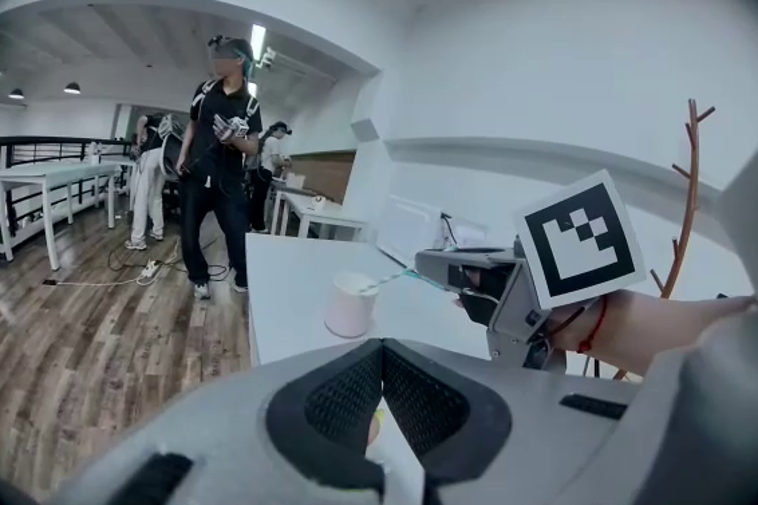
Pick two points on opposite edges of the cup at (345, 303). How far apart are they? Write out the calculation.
True size ~ 7.4 cm
Endpoints: (329, 300), (372, 309)
Size in pixels = sqrt((372 - 329)**2 + (309 - 300)**2) = 44 px
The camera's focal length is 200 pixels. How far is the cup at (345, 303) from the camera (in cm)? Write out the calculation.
Depth = focal length * true size / size in pixels = 200 * 7.4 / 44 = 33.6 cm
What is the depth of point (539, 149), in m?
0.840
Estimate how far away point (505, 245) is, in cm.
101.3
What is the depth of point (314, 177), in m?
3.458
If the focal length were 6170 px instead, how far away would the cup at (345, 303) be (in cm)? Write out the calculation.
Depth = focal length * true size / size in pixels = 6170 * 7.4 / 44 = 1037.7 cm
